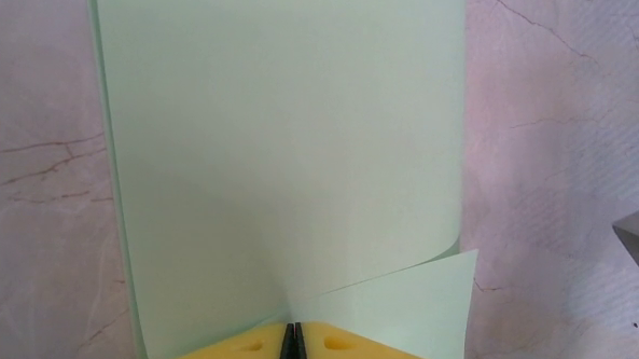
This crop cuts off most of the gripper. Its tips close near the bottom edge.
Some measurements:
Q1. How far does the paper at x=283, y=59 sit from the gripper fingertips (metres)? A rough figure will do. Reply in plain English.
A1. Straight-line range from the fingertips to the paper at x=283, y=59: 0.06 m.

